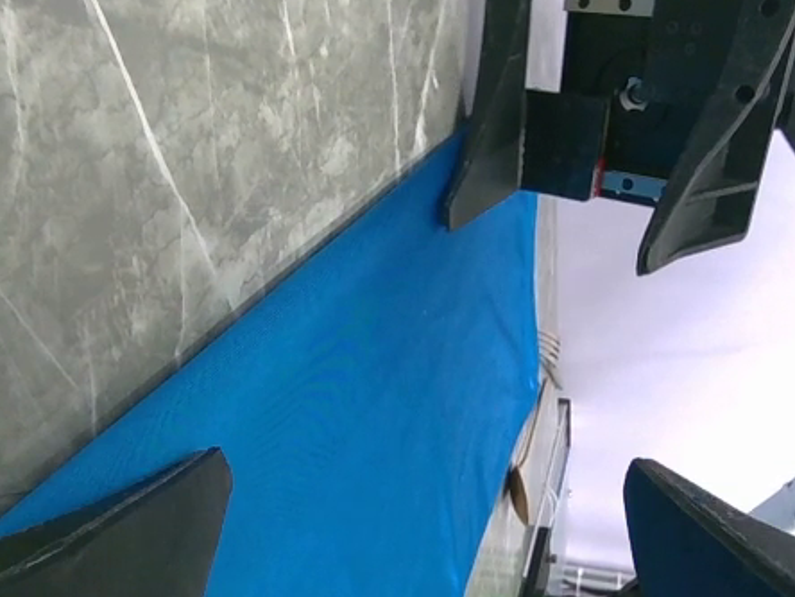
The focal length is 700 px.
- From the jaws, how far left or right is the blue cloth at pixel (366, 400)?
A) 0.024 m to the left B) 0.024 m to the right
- A
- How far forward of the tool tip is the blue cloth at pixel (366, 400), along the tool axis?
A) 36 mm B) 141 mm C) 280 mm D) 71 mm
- D
